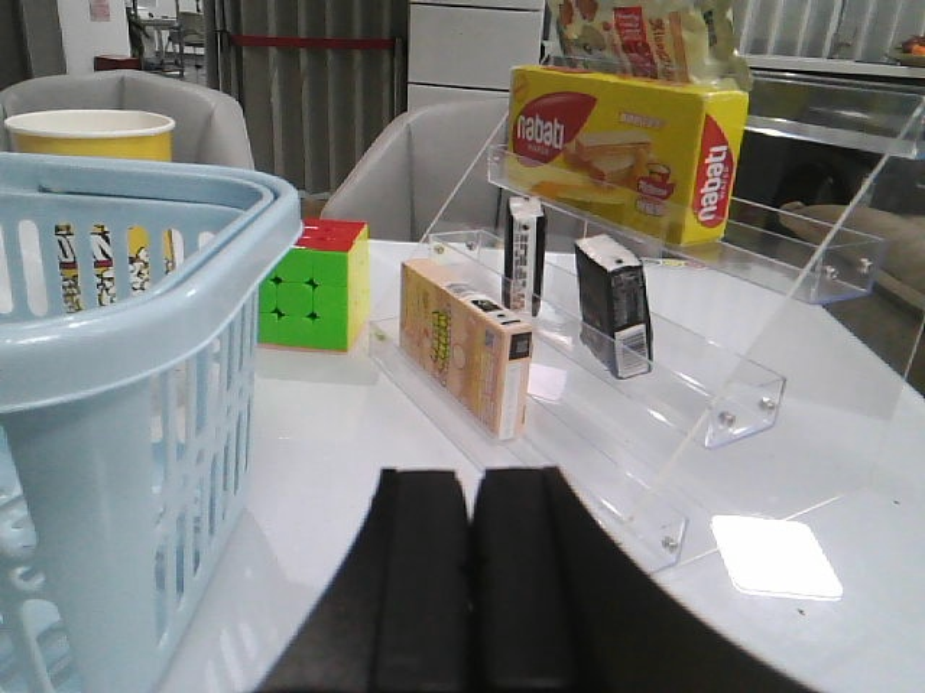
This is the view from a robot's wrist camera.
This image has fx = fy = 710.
The physical length of the small blackish tissue pack at 613,306 comes to roughly 0.083m.
The distance from the camera to the small blackish tissue pack at 613,306 is 0.398m.
